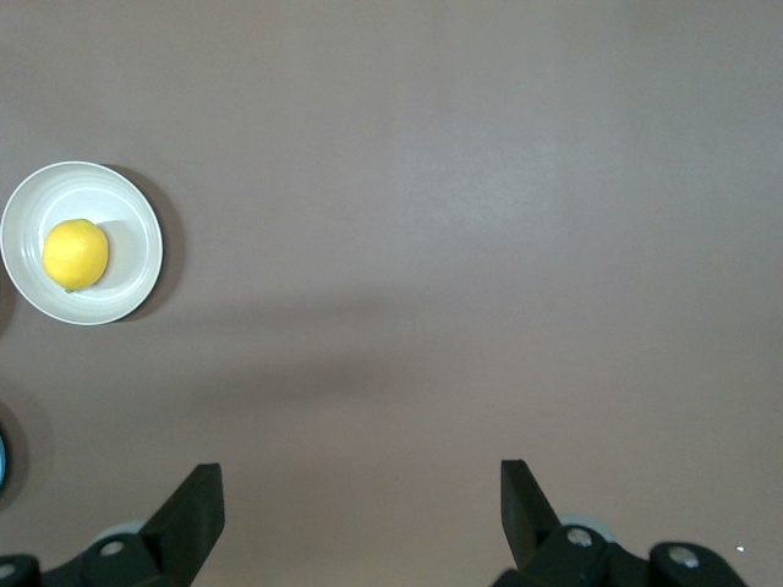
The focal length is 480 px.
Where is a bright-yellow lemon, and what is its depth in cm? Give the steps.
Pixel: (76, 256)
Opposite edges: (51, 278), (100, 229)
Apparent span = sqrt((100 - 51)**2 + (278 - 229)**2) = 69 px
Physical span ~ 7.6 cm
Depth = focal length * physical span / apparent span = 480 * 7.6 / 69 = 52.9 cm
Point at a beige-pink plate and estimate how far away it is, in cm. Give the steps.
Pixel: (131, 226)
Opposite edges: (81, 162), (81, 325)
Apparent span = 325 - 162 = 163 px
Physical span ~ 20.0 cm
Depth = focal length * physical span / apparent span = 480 * 20.0 / 163 = 58.9 cm
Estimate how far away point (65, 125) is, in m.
0.574
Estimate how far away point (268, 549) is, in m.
0.639
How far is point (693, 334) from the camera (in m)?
0.590
